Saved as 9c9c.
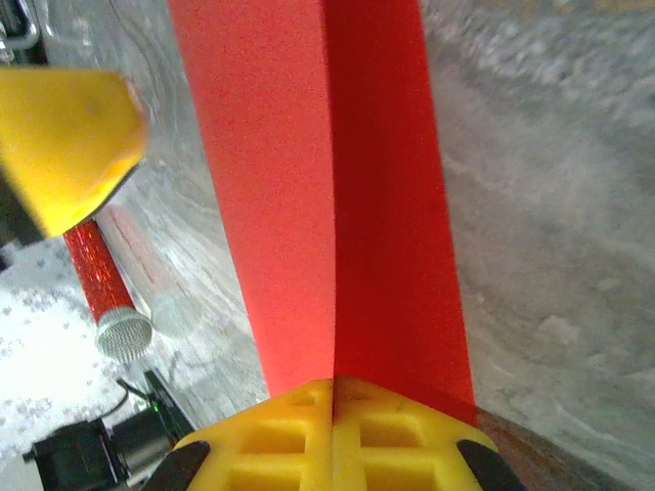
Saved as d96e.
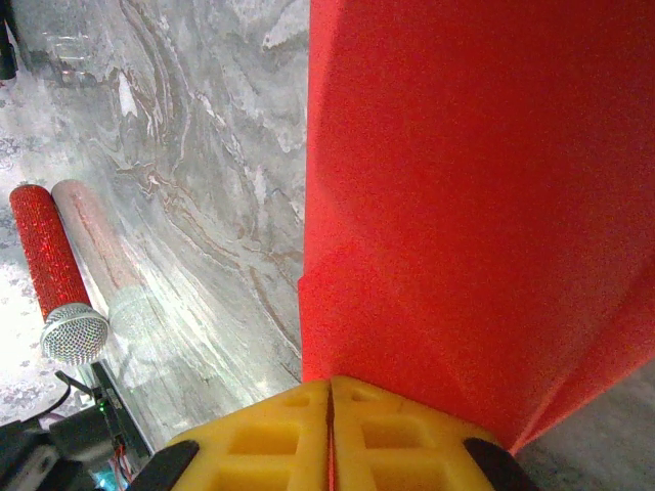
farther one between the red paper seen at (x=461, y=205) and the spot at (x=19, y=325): the spot at (x=19, y=325)
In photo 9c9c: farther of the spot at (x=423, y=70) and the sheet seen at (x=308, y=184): the sheet seen at (x=308, y=184)
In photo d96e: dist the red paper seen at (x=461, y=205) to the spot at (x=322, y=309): 1.7 inches
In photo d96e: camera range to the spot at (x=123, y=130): 7.2 inches
